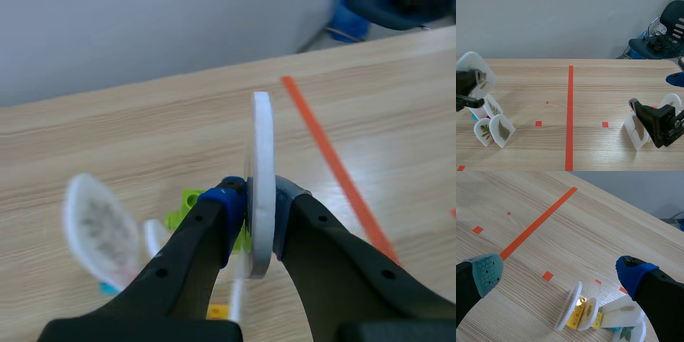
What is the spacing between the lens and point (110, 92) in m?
0.51

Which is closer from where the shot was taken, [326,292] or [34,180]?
[326,292]

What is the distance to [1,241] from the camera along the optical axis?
351mm

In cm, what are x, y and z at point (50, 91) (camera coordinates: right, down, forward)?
(-56.1, -26.8, 86.7)

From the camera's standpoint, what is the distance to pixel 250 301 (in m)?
0.30

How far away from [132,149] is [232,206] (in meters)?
0.33

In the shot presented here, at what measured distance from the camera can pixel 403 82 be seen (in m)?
0.50

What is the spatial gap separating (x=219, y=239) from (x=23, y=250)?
33.6 cm

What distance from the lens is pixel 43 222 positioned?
1.191 ft

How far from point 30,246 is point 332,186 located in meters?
0.40

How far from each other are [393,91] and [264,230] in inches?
19.33

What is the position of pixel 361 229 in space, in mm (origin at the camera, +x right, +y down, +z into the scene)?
(161, 66, 342)

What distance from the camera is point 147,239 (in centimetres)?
34.4

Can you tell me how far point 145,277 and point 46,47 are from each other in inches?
37.33

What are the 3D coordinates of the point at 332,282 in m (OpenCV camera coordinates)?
(0.036, 0.038, 0.099)

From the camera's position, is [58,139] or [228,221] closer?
[228,221]

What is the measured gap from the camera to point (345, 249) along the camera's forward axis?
9.4 centimetres

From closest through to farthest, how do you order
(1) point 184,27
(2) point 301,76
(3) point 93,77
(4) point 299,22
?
(2) point 301,76, (3) point 93,77, (1) point 184,27, (4) point 299,22

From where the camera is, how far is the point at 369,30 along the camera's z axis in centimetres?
170.2

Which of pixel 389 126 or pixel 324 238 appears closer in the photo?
pixel 324 238

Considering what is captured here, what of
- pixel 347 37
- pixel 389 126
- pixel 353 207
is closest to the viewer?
pixel 353 207

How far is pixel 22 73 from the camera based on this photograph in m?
0.78

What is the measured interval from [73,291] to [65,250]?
0.179 ft
